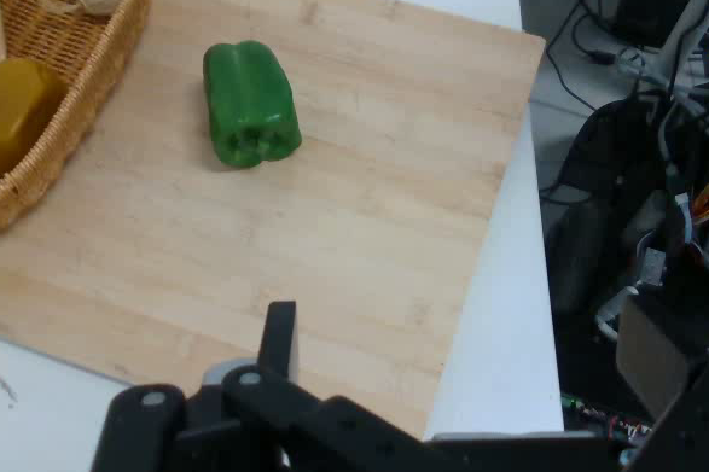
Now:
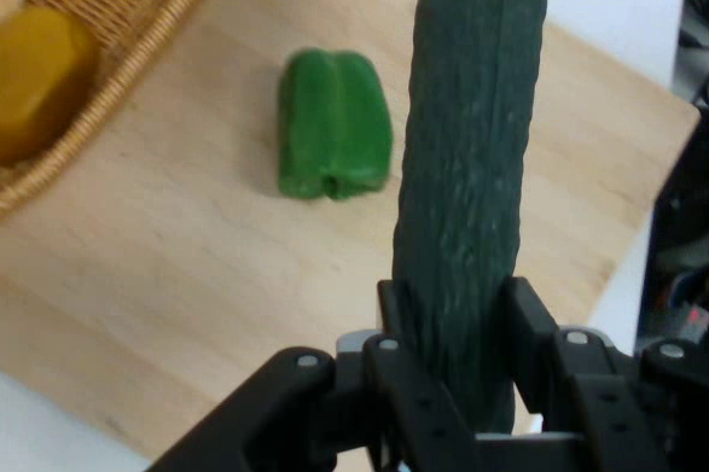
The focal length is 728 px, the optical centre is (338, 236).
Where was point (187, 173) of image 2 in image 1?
[150, 169]
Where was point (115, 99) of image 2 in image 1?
[76, 104]
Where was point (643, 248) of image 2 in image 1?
[528, 151]
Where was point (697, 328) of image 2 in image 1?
[653, 264]
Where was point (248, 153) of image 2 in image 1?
[195, 145]
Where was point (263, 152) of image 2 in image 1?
[207, 142]
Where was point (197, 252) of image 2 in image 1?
[167, 225]
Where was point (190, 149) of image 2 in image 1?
[149, 151]
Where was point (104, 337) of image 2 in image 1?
[103, 303]
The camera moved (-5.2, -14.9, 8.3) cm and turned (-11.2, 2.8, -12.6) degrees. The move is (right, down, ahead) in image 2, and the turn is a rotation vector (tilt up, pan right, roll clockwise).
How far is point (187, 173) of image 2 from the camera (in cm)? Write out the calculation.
In image 1: (150, 169)
Lens distortion: small
With the camera's turn undone = (150, 169) rotated by (11.2, -2.8, 12.6) degrees = (139, -27)
Disparity in y = -27 - 173 = -200 px
Pixels from centre = -27 - 236 = -263 px
Depth = (focal length * move down - pixels from centre * move ahead) / disparity = (728 * (-14.9) - (-263) * 8.3) / (-200) = (-10847.2 - (-2182.9)) / (-200) = -8664.3 / (-200) = 43.3 cm
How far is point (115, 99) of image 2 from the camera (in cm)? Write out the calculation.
In image 1: (76, 104)
Lens distortion: small
With the camera's turn undone = (76, 104) rotated by (11.2, -2.8, 12.6) degrees = (71, -118)
Disparity in y = -118 - 99 = -217 px
Pixels from centre = -118 - 236 = -354 px
Depth = (focal length * move down - pixels from centre * move ahead) / disparity = (728 * (-14.9) - (-354) * 8.3) / (-217) = (-10847.2 - (-2938.2)) / (-217) = -7909 / (-217) = 36.4 cm
